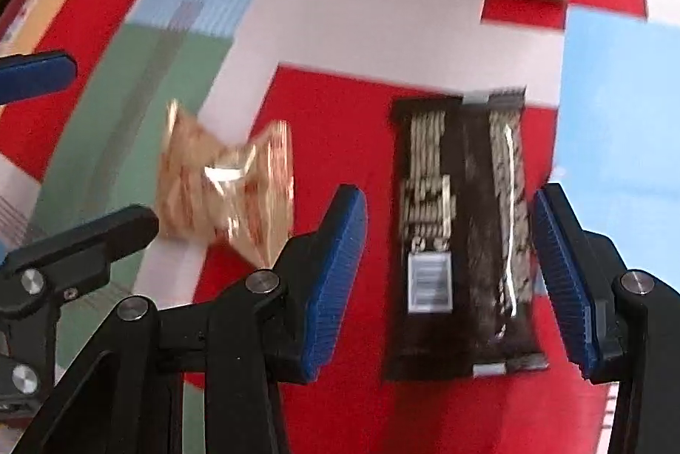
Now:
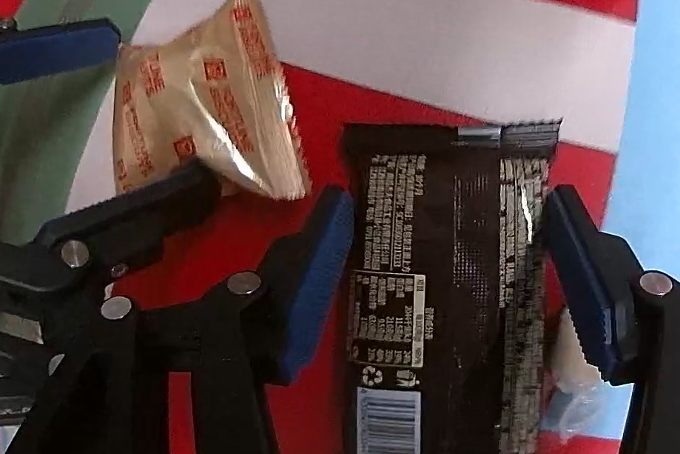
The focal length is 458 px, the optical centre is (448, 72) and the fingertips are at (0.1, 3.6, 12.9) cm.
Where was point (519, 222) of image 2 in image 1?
[504, 143]
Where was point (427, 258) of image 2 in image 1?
[448, 169]
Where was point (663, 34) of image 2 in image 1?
[585, 37]
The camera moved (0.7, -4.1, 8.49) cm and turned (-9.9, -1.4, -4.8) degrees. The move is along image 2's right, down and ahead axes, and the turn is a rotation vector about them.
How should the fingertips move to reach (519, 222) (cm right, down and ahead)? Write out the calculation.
In image 1: (504, 143)
Lens distortion: small
With the camera's turn undone = (504, 143) rotated by (9.9, 1.4, 4.8) degrees = (512, 68)
Parallax in y = 68 - 222 = -154 px
Pixels from centre = 68 - 72 = -4 px
Depth = (focal length * move down - pixels from centre * move ahead) / parallax = (458 * (-4.1) - (-4) * 8.49) / (-154) = (-1877.8 - (-33.96)) / (-154) = -1843.84 / (-154) = 12.0 cm
Right of the camera ≈ 2.0 cm
Down from the camera ≈ 4.1 cm
From the fingertips = (right, down, depth) - fingertips = (2.0, 4.1, 12.0) - (0.1, 3.6, 12.9) = (1.9, 0.5, -0.9) cm
Between the fingers? yes
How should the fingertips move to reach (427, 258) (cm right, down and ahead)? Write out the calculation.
In image 1: (448, 169)
Lens distortion: small
With the camera's turn undone = (448, 169) rotated by (9.9, 1.4, 4.8) degrees = (454, 89)
Parallax in y = 89 - 258 = -169 px
Pixels from centre = 89 - 72 = 17 px
Depth = (focal length * move down - pixels from centre * move ahead) / parallax = (458 * (-4.1) - 17 * 8.49) / (-169) = (-1877.8 - 144.33) / (-169) = -2022.13 / (-169) = 12.0 cm
Right of the camera ≈ -0.6 cm
Down from the camera ≈ 5.2 cm
From the fingertips = (right, down, depth) - fingertips = (-0.6, 5.2, 12.0) - (0.1, 3.6, 12.9) = (-0.7, 1.6, -0.9) cm
Between the fingers? maybe
